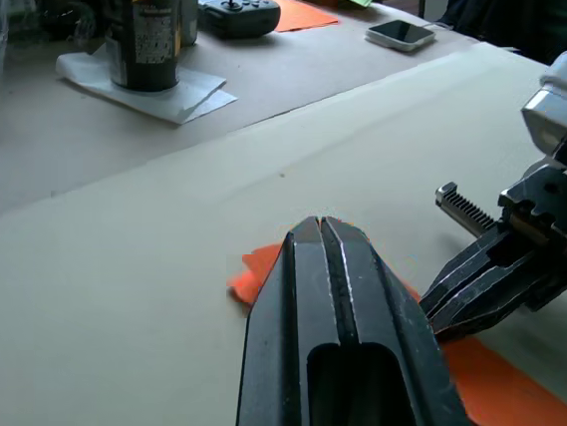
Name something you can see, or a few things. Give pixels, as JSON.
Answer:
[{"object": "orange sheet", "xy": [499, 391]}]

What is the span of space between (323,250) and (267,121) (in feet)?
0.852

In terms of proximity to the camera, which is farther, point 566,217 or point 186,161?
point 186,161

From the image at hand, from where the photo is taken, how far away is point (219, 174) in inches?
10.14

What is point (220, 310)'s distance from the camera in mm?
180

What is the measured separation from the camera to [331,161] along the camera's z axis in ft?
0.954

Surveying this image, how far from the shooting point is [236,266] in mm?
201

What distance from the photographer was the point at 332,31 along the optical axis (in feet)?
1.785

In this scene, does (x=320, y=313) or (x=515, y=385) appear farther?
(x=515, y=385)

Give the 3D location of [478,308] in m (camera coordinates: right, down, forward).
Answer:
(0.081, 0.040, 0.161)

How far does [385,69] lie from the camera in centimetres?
45.9

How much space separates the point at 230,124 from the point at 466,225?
0.186 metres

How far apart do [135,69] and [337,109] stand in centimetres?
17.6

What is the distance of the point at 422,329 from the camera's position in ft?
0.211

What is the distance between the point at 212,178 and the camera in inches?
9.94

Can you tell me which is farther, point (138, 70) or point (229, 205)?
point (138, 70)

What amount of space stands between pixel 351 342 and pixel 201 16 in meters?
0.472

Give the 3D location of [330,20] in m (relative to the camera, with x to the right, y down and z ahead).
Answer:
(0.070, -0.286, 0.575)
